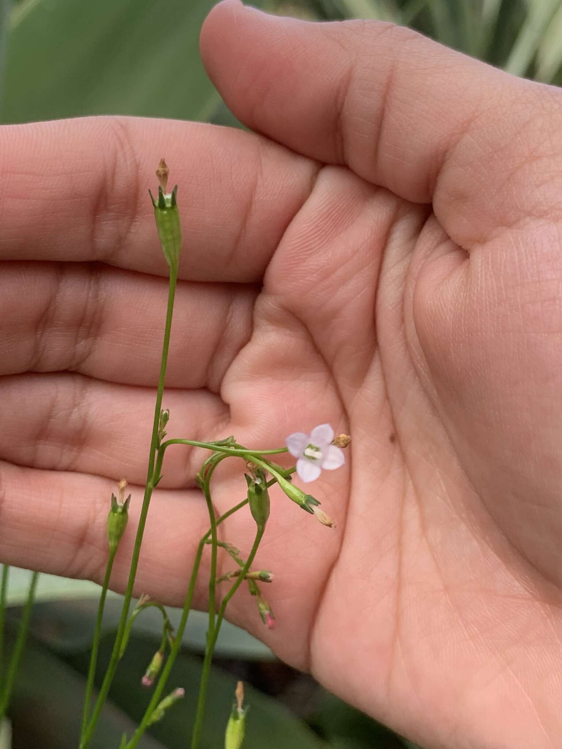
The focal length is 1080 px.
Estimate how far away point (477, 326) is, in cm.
13.9
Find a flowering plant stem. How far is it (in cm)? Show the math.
Location: (97, 640)
Opposite edges: (82, 732), (112, 548)
Apparent size = √((112 − 82)² + (732 − 548)²) = 186 px
Physical size ≈ 2.4 cm
Distance = focal length × physical size ÷ apparent size = 1080 × 2.4 ÷ 186 = 13.9 cm
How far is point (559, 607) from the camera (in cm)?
14.3
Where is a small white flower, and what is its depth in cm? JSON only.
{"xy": [315, 451], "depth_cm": 12.6}
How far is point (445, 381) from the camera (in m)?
0.144
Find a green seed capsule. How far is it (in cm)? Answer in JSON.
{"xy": [168, 225], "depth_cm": 12.3}
